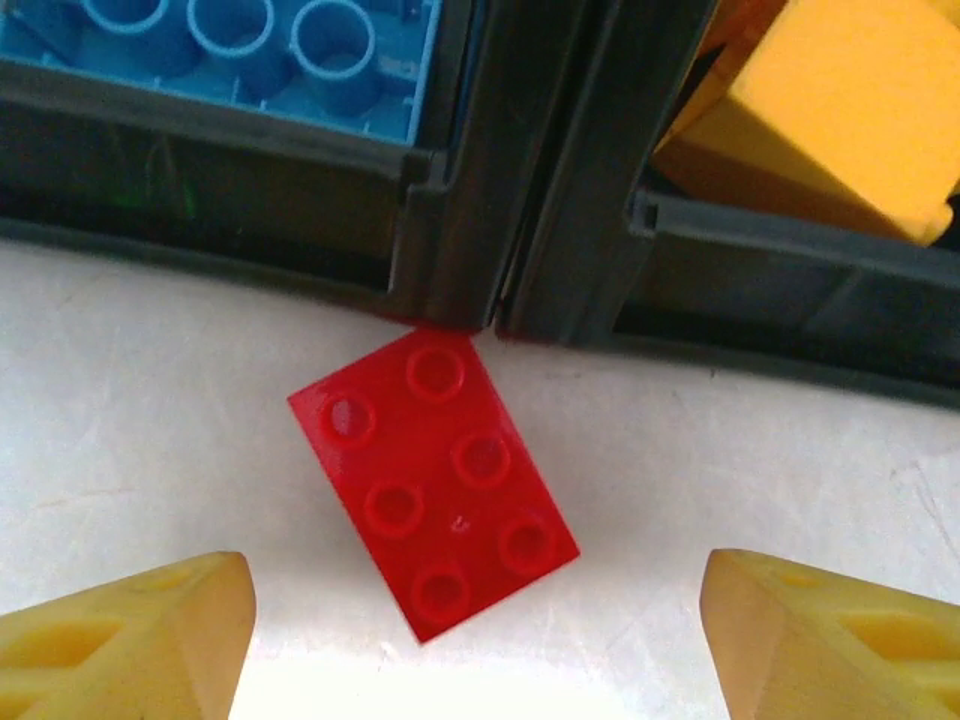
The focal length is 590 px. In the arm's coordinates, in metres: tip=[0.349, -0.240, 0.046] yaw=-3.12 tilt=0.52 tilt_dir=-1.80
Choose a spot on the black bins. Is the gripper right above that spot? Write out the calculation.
Black bins: pixel (225, 188)
Going straight down, the gripper lands at: (471, 573)
Gap right in the picture ≈ -0.035 m
Gap up in the picture ≈ 0.057 m
Picture right, in the arm's axes = (cos(yaw), sin(yaw)) = (cos(-3.12), sin(-3.12)) = (-1.000, -0.022)
Picture up, in the arm's axes = (-sin(yaw), cos(yaw)) = (0.022, -1.000)
Move = gap right * picture right + gap up * picture up = -0.035 * (-1.000, -0.022) + 0.057 * (0.022, -1.000) = (0.036, -0.056) m
Goal = tip + move = (0.349, -0.240) + (0.036, -0.056) = (0.385, -0.296) m
Length of the move = sqrt(0.036^2 + (-0.056)^2) = 0.067 m
Lined up (within 0.02 m)? 0.067 >= 0.02, so no
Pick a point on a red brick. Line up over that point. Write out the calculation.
Red brick: pixel (435, 503)
Going straight down, the gripper lands at: (471, 573)
Gap right in the picture ≈ -0.006 m
Gap up in the picture ≈ 0.012 m
Picture right, in the arm's axes = (cos(yaw), sin(yaw)) = (cos(-3.12), sin(-3.12)) = (-1.000, -0.022)
Picture up, in the arm's axes = (-sin(yaw), cos(yaw)) = (0.022, -1.000)
Move = gap right * picture right + gap up * picture up = -0.006 * (-1.000, -0.022) + 0.012 * (0.022, -1.000) = (0.006, -0.012) m
Goal = tip + move = (0.349, -0.240) + (0.006, -0.012) = (0.355, -0.252) m
Length of the move = sqrt(0.006^2 + (-0.012)^2) = 0.013 m
Lined up already (within 0.02 m)? 0.013 < 0.02, so yes
